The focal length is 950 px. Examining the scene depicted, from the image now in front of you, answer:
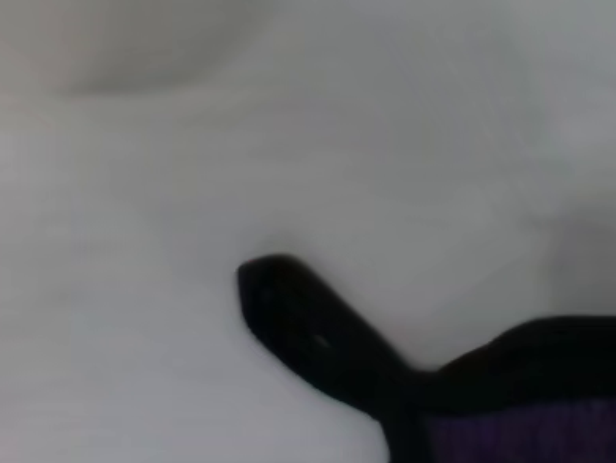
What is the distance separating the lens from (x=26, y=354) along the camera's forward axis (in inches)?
8.55

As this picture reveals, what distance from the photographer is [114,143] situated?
21.8 cm

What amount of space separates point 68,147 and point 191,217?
31mm

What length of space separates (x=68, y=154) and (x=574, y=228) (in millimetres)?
115

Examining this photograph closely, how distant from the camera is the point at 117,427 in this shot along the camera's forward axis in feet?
0.71

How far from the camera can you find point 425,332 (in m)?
0.21

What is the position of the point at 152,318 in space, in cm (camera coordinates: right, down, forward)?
(-3.4, 1.9, 21.7)

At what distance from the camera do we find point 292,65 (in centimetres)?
22.0

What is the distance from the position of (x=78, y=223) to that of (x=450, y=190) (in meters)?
0.08

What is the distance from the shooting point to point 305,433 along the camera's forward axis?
0.21m

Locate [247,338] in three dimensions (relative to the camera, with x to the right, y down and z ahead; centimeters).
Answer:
(-1.3, 2.4, 21.6)

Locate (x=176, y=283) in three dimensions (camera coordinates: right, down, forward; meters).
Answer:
(-0.029, 0.012, 0.217)

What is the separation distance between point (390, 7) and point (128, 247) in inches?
3.18

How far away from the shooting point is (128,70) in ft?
0.72

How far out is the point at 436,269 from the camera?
21.5 centimetres

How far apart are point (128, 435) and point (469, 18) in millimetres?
122

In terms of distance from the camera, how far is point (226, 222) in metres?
0.22

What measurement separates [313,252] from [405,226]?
0.02 meters
